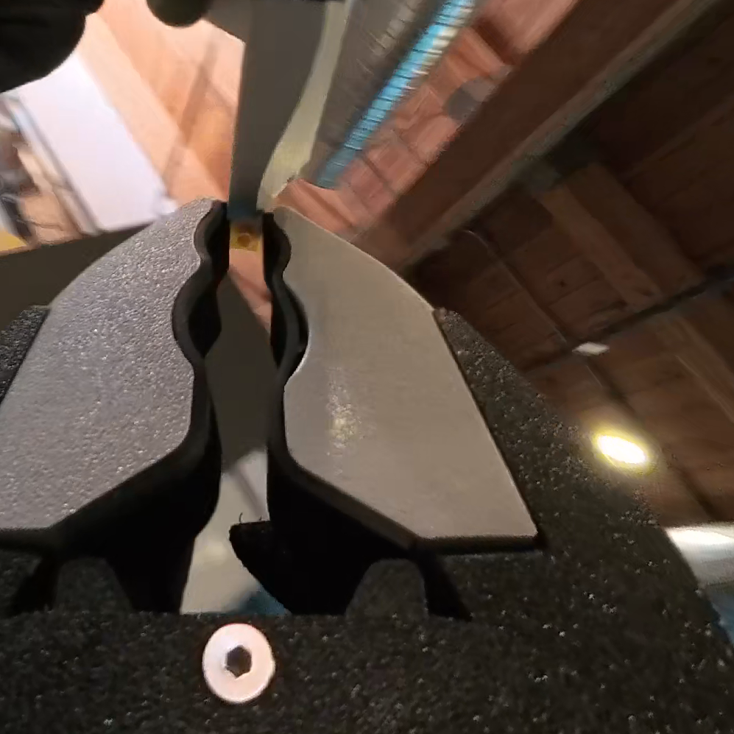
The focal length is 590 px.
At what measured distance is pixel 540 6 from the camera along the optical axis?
2.394 metres

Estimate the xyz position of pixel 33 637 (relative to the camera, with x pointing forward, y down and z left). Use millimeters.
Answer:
(51, 23, 29)

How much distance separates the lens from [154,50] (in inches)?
166.44

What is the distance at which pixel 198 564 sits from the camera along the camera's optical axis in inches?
41.39

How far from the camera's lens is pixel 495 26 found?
8.365 feet

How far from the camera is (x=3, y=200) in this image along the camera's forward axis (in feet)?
12.704

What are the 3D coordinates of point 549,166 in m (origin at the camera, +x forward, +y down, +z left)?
(2.436, -0.812, -0.700)

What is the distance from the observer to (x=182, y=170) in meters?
4.454

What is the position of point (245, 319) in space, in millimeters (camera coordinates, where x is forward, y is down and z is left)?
(690, -58, 147)

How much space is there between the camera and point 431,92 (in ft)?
9.549

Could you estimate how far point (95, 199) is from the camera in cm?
411.1

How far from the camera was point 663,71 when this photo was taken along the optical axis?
7.503ft

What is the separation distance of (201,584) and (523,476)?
43.52 inches

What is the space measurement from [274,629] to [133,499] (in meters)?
0.022
